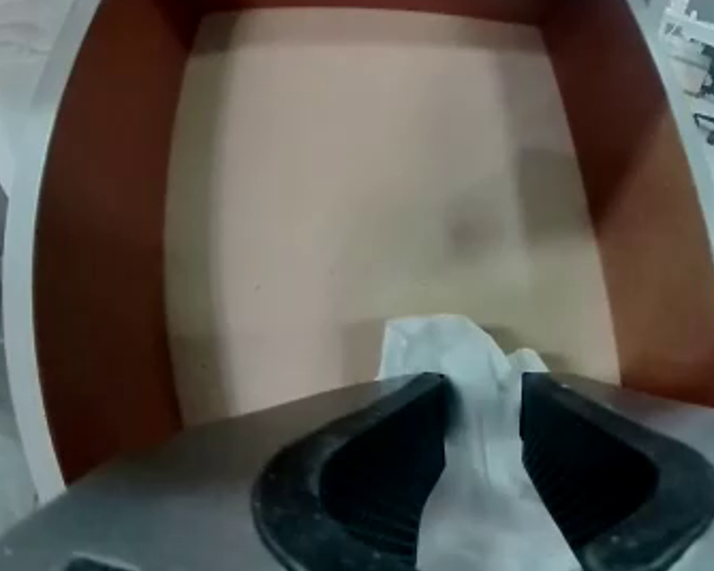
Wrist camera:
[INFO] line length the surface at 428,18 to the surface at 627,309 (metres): 0.164
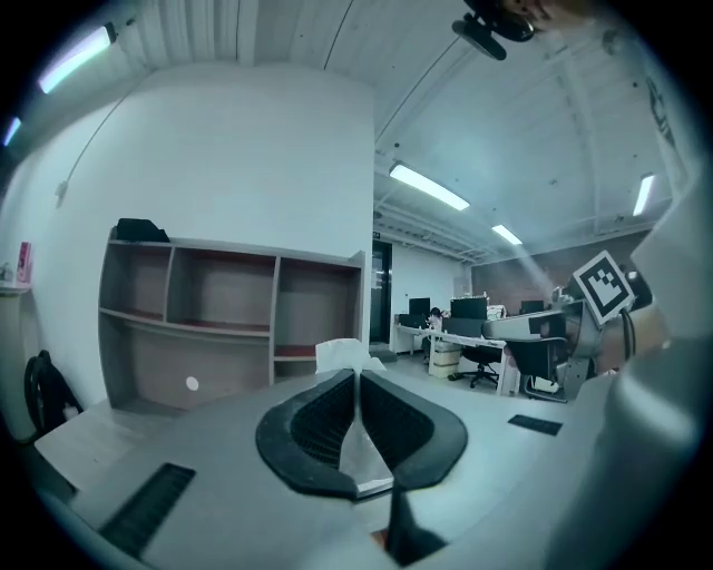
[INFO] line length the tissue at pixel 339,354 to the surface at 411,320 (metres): 3.330
